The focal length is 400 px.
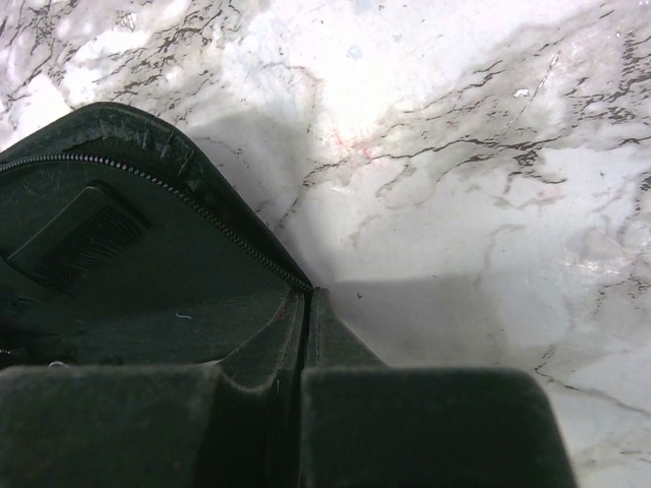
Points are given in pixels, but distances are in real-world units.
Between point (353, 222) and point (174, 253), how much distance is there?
0.070 metres

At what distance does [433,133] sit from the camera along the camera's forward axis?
0.121m

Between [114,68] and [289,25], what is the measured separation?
0.086 m

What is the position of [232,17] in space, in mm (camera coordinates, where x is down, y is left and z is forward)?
(-81, 34, 140)

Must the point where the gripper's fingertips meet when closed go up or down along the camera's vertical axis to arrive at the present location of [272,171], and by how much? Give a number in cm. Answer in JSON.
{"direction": "up", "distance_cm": 4.7}

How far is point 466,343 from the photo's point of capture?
133 millimetres

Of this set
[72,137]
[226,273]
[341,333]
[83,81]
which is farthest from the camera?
[83,81]

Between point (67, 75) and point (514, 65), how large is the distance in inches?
7.37

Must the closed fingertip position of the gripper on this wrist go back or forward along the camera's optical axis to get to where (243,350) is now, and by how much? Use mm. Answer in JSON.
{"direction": "back", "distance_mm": 60}

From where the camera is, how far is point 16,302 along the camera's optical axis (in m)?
0.195

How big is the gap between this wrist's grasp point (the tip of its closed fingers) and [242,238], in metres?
0.035

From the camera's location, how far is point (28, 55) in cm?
18.8

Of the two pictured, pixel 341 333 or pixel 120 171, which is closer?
pixel 341 333

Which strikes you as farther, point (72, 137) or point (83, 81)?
point (83, 81)

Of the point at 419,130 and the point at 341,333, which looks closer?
the point at 341,333

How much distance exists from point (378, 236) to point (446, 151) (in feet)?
0.115

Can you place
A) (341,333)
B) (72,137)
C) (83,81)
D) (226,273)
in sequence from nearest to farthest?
1. (341,333)
2. (72,137)
3. (226,273)
4. (83,81)

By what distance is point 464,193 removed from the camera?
12.2 cm

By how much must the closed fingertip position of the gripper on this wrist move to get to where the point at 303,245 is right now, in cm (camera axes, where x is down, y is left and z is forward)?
(-2.0, 0.3, 0.1)

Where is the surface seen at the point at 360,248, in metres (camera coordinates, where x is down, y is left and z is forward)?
(0.001, -0.011, 0.141)

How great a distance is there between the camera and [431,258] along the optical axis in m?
0.131

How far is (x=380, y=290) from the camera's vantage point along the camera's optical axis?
141 millimetres

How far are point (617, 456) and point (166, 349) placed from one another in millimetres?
182

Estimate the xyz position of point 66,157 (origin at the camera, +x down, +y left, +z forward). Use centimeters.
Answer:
(-2.7, 8.0, 12.1)

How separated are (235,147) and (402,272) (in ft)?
0.257

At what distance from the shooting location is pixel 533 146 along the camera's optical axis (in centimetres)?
11.1

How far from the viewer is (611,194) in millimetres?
106
